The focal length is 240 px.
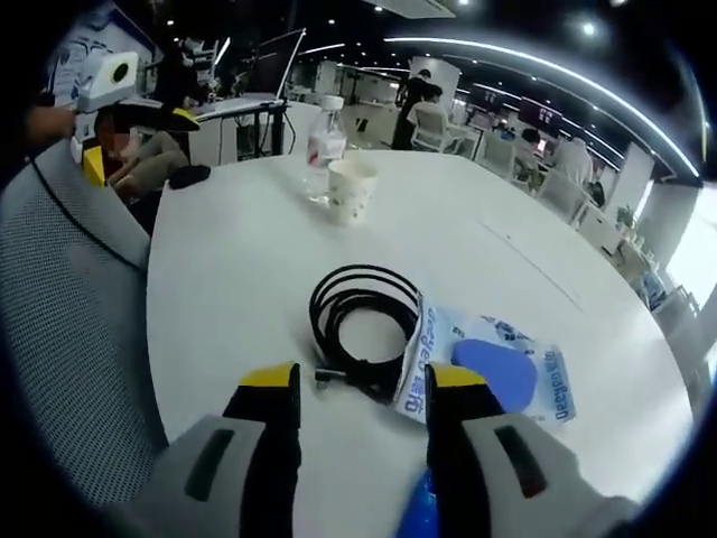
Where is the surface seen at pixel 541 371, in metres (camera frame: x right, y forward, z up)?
(0.196, 0.184, -0.118)

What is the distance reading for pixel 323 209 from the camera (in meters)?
0.373

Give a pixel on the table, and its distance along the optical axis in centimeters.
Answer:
(235, 269), 24.2 centimeters

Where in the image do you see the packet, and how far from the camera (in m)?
(487, 370), 0.175 m

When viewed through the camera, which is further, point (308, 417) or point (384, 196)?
point (384, 196)

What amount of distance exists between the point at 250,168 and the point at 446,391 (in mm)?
551

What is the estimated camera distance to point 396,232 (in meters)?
0.354

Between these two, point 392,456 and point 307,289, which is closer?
point 392,456

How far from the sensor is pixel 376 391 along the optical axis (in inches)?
6.71

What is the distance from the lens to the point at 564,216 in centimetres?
150.5

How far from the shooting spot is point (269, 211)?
343 millimetres

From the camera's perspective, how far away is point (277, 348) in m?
0.186

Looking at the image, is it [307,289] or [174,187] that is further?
[174,187]

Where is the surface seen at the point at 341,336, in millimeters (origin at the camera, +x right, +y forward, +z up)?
(-19, 207, -66)

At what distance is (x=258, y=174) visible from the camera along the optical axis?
44.8 cm

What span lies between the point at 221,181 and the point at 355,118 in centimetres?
532.3

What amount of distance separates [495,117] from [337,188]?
11.636 feet

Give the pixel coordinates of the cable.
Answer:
(361, 323)

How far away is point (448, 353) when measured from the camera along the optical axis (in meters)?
0.187

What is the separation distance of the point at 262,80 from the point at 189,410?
0.857 metres

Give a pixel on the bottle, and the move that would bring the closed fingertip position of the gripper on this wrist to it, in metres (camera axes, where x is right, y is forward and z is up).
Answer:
(326, 142), offset (-0.064, 0.189, 0.235)
